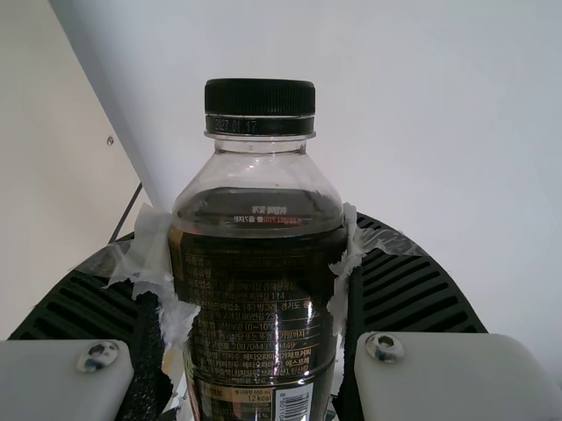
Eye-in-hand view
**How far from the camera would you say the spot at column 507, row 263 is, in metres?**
0.688

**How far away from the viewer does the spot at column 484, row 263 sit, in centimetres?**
70.3

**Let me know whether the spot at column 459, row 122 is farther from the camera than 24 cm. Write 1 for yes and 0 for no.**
1

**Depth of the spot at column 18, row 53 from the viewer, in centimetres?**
34.1

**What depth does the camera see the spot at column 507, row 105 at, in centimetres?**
43.9

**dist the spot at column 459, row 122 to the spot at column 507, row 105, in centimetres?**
5.8

